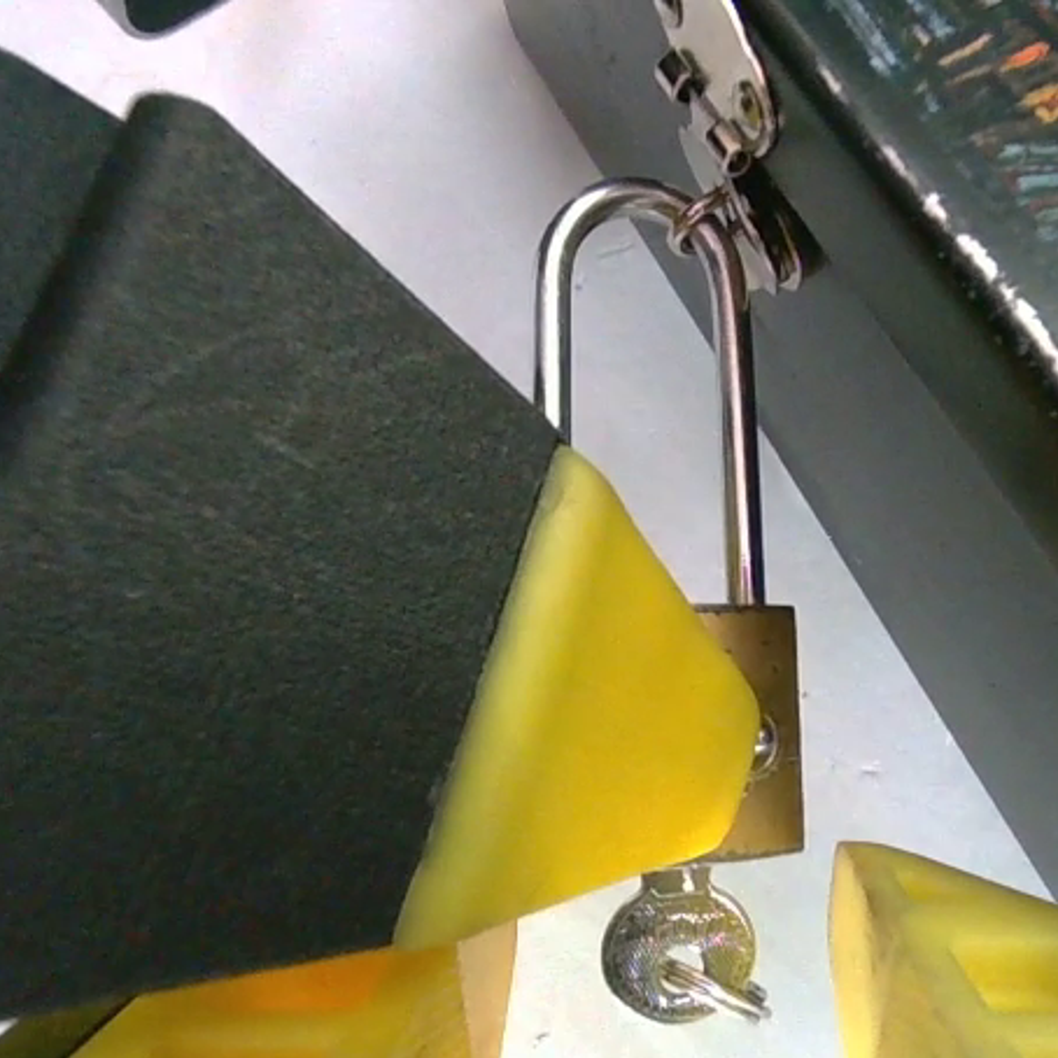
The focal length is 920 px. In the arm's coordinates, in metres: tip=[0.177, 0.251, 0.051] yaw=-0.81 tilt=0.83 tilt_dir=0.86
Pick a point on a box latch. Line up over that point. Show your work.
Box latch: at (725, 106)
Spot straight below the gripper: (675, 886)
Gap right in the image ≈ 0.008 m
Gap up in the image ≈ 0.072 m
Image right, in the arm's axes = (cos(yaw), sin(yaw)) = (cos(-0.81), sin(-0.81)) = (0.689, -0.724)
Image up, in the arm's axes = (-sin(yaw), cos(yaw)) = (0.724, 0.689)
Move = gap right · image right + gap up · image up = 0.008 · (0.689, -0.724) + 0.072 · (0.724, 0.689) = (0.058, 0.044) m
New position = tip + move = (0.177, 0.251) + (0.058, 0.044) = (0.235, 0.295) m
Distance to move = √(0.058² + 0.044²) = 0.073 m
Lined up to begin with (within 0.02 m)? 0.073 ≥ 0.02, so no
